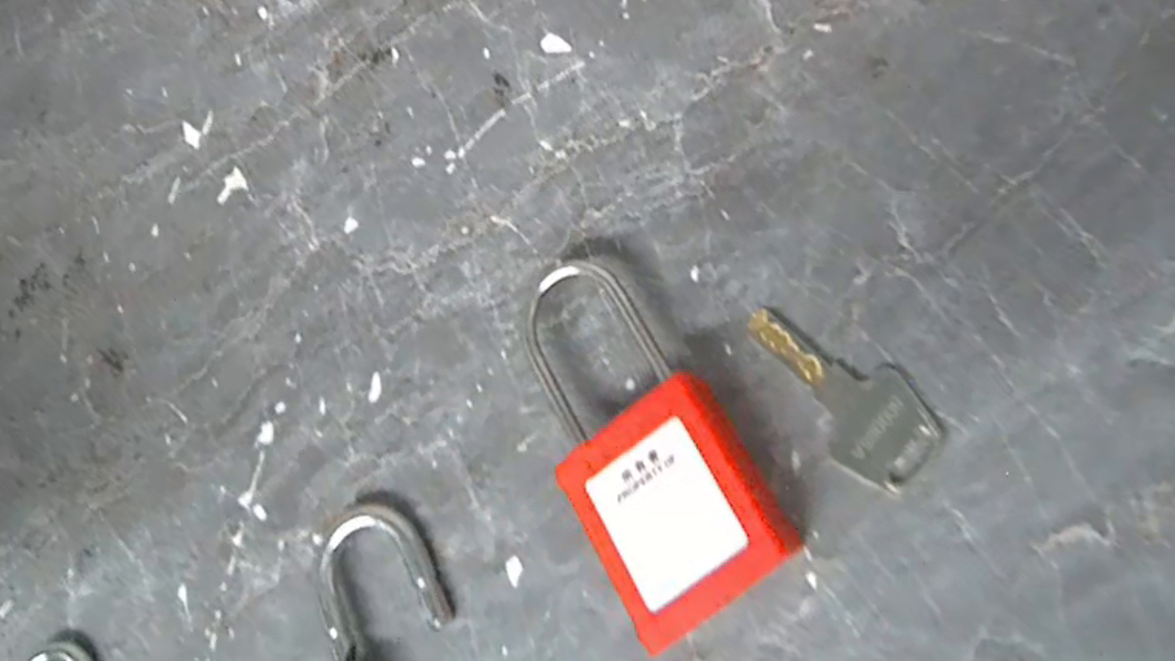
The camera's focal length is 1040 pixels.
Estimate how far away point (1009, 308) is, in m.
0.24
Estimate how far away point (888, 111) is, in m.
0.26
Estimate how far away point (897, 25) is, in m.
0.26
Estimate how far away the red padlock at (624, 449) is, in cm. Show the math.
Real size ≈ 4.1 cm
Edges: (562, 488), (712, 395)
Size in the image = √((712 − 562)² + (488 − 395)²) = 176 px
Depth = focal length × real size / size in the image = 1040 × 4.1 / 176 = 24.2 cm
